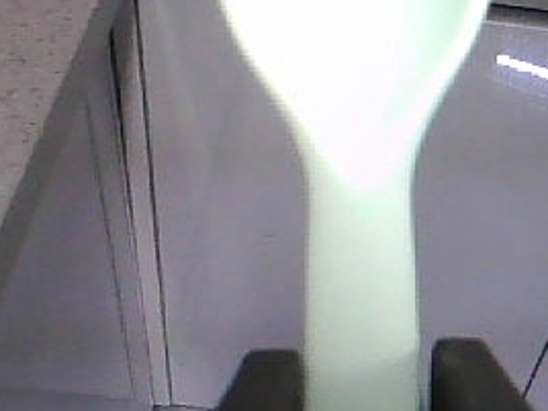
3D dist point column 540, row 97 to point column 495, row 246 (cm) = 20.3
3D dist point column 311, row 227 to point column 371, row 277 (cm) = 1.0
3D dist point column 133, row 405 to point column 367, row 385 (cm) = 105.1
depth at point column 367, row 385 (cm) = 12.5
